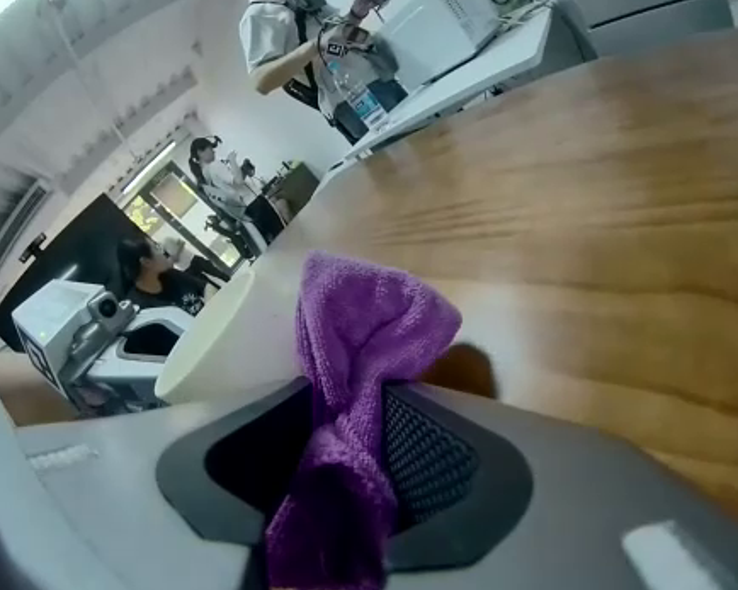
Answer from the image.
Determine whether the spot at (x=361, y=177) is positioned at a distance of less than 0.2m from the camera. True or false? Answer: false
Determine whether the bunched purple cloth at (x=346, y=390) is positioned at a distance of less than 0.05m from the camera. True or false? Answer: false
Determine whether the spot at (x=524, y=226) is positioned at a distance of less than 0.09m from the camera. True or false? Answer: false
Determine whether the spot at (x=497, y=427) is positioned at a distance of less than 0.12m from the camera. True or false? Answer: true
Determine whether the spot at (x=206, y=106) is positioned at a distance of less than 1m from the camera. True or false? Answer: false
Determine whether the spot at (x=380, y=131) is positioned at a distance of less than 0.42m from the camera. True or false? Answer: false
